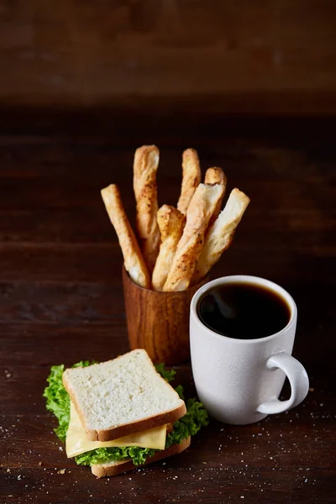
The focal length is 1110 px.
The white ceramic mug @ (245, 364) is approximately 0.09 metres in width.
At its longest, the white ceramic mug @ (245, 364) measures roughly 0.12 metres.
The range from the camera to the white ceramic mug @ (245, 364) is 0.93 metres.
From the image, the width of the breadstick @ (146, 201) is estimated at 0.02 metres.
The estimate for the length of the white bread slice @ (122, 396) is 0.10 metres.
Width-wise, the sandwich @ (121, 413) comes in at 0.14 metres.
